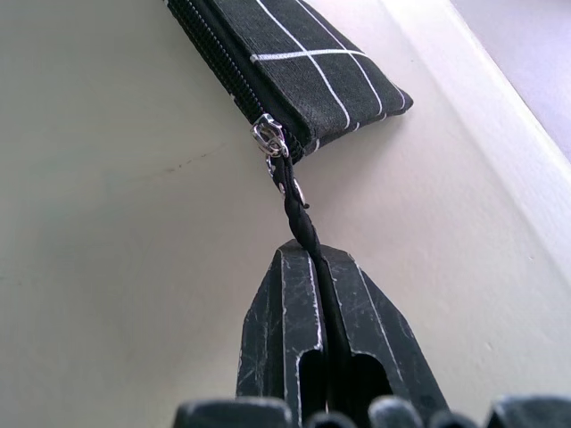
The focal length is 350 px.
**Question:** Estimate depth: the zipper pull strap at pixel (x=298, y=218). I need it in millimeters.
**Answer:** 89

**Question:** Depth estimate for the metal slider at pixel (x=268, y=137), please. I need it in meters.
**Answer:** 0.100

